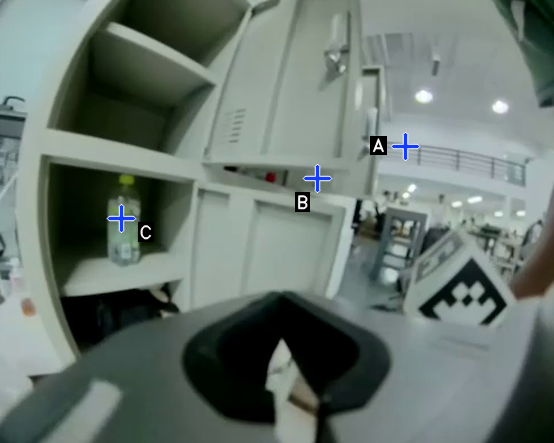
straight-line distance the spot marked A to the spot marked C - 6.842 m
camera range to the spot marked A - 4.627 m
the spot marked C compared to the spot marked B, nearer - The spot marked C
